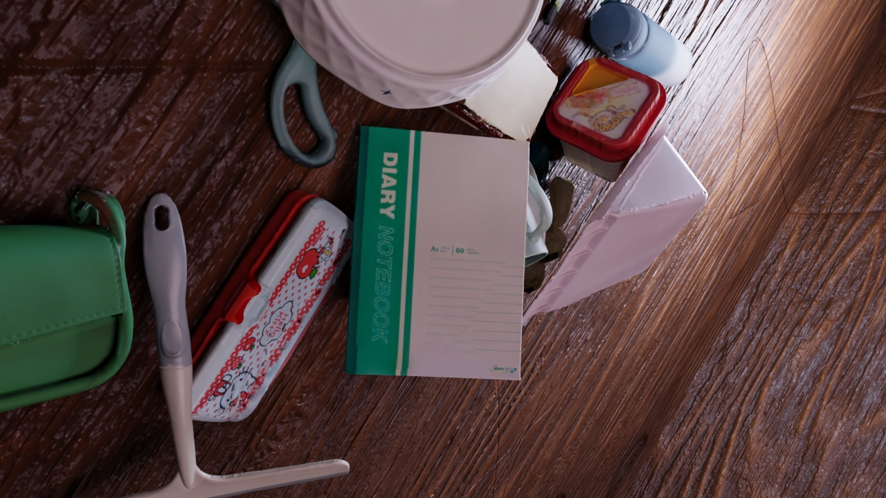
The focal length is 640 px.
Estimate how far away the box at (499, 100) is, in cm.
57.7
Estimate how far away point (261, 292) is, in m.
0.50
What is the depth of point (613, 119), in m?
0.72
